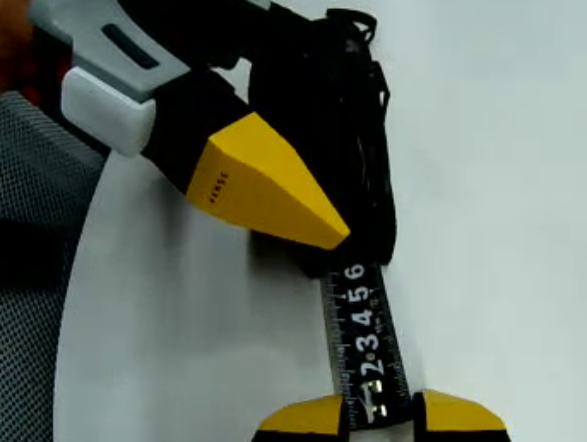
<question>In three-dimensional space, how far apart are the surface at (x=86, y=177) and the surface at (x=106, y=269)? (Unit: millimeters) A rough figure will do.</question>
<answer>107 millimeters</answer>
<question>At what distance from the camera does the surface at (x=86, y=177) appear? (Unit: millimeters) A rough figure will do.</question>
<answer>263 millimeters</answer>
<question>What is the depth value of the surface at (x=426, y=285)? (Unit: millimeters) A rough figure will do.</question>
<answer>142 millimeters</answer>
<question>Quick one: depth of the surface at (x=521, y=290)? (Unit: millimeters) A rough figure will do.</question>
<answer>128 millimeters</answer>
<question>Does the surface at (x=134, y=125) lie farther from the camera than the surface at (x=574, y=293)?</question>
<answer>no</answer>
<question>Based on this photo, what's the distance between the surface at (x=426, y=285) and the surface at (x=134, y=125)? (Unit: millimeters) A rough figure will do.</question>
<answer>125 millimeters</answer>
